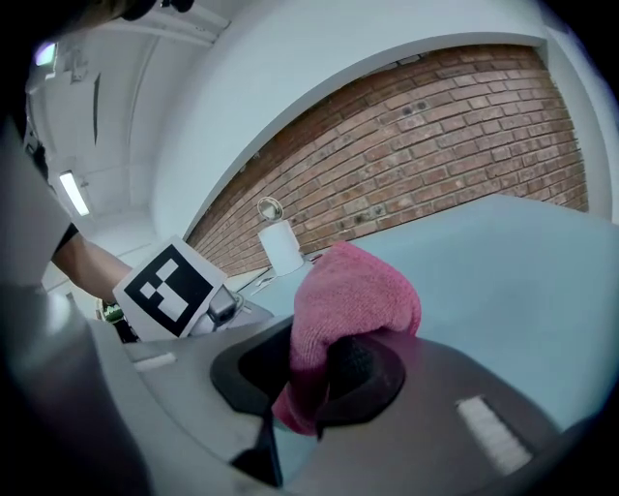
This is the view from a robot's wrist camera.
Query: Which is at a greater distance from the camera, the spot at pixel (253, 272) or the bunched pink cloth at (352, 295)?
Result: The spot at pixel (253, 272) is deeper.
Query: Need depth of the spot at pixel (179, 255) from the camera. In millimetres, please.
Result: 92 millimetres or so.
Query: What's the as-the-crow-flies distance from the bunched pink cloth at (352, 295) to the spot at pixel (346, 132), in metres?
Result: Approximately 0.717 metres.
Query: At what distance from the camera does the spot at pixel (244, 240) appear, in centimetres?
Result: 109.1 centimetres or so.
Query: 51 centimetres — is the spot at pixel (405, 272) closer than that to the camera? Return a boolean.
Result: true
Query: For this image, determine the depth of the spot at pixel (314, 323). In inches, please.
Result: I'd say 2.8 inches.
